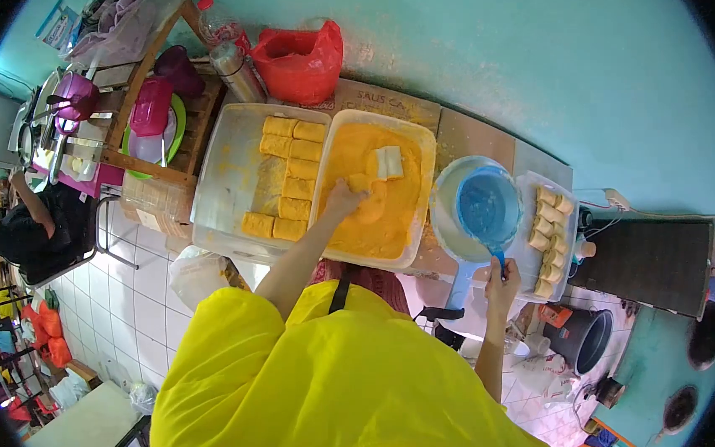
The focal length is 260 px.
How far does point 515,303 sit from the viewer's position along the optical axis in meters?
0.833

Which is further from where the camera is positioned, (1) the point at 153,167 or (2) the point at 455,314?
(2) the point at 455,314

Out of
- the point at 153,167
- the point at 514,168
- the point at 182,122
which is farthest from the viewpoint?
the point at 514,168

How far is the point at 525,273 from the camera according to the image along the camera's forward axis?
0.684 m

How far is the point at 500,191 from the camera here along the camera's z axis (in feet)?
1.790

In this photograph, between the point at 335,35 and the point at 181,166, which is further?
the point at 181,166

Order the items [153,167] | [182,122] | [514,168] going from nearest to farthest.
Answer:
[153,167] → [182,122] → [514,168]

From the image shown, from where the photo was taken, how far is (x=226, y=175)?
1.936ft

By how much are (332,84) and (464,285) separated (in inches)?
21.70

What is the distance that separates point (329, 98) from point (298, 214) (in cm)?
31.2

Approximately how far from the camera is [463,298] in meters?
0.533

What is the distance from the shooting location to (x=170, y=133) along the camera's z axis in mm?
498

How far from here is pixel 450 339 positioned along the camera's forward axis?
50.03 inches

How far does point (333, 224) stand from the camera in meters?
0.452

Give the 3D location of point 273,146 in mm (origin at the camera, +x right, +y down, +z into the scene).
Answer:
(-198, -184, 572)

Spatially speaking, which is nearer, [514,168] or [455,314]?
[455,314]

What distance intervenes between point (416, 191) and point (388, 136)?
0.481 feet

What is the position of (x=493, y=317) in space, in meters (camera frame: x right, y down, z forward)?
(0.235, 0.162, 0.378)

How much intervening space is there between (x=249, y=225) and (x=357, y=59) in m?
0.490

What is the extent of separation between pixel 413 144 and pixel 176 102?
24.83 inches

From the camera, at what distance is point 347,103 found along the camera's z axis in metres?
0.621

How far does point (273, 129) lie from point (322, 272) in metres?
0.394

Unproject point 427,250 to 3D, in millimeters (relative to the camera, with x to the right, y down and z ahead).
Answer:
(176, 69, 636)
